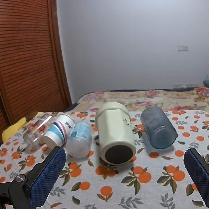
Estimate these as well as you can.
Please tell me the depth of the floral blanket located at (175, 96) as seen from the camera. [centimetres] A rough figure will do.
130 centimeters
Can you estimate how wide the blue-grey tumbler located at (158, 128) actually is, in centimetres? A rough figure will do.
6 centimeters
